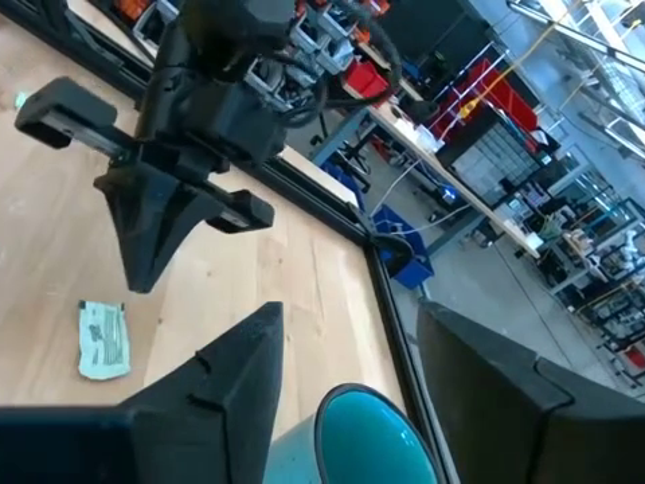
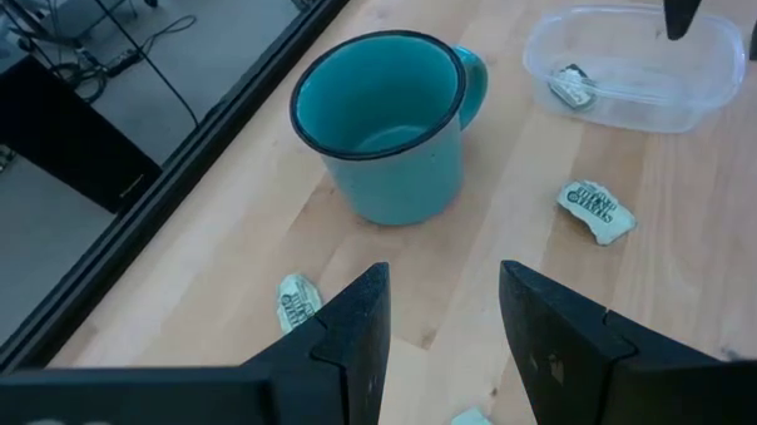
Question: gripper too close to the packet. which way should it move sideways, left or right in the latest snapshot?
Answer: left

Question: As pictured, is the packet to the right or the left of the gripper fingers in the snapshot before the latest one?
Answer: left

